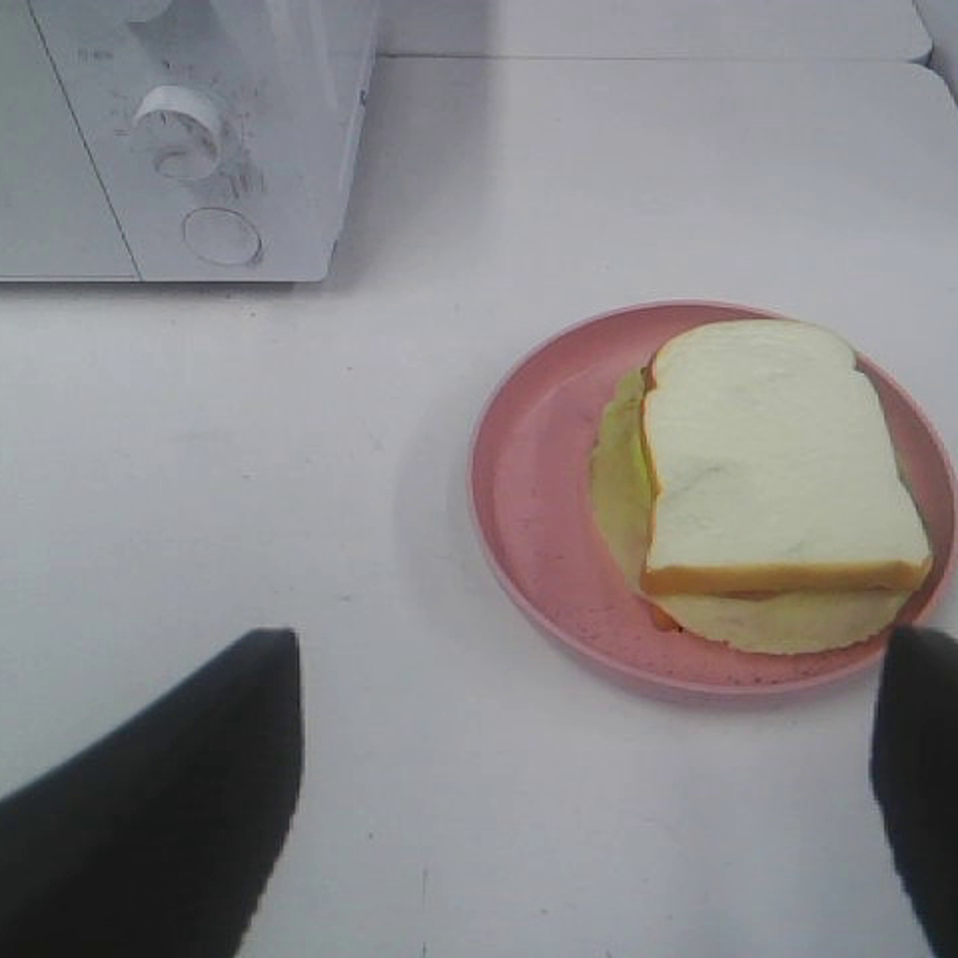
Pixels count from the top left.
Query: With x set to the sandwich's center column, would img[:, :x] contain the power knob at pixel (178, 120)'s center?
Result: yes
Query: The sandwich lands on which side, right or left, if the image is flipped top-to-bottom?
Result: right
Query: Is the power knob in the direction the gripper goes when it moves left in the camera image?
Result: yes
Query: Would the sandwich have a smaller row number than the power knob in an image array where row 0 is the top?
Result: no
Query: In a y-up frame laid over the photo, is the y component of the offset vector from the power knob toward the sandwich negative or positive?
Result: negative
